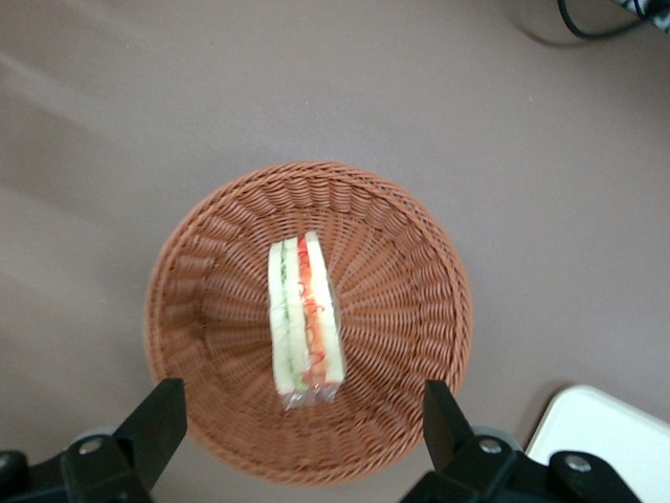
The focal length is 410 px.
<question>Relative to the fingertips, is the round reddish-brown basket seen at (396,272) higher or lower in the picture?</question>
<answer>higher</answer>
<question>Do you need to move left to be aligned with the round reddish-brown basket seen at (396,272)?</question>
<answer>no</answer>
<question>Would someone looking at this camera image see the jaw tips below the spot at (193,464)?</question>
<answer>no</answer>
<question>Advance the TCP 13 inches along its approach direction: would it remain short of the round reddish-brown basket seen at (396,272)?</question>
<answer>no</answer>
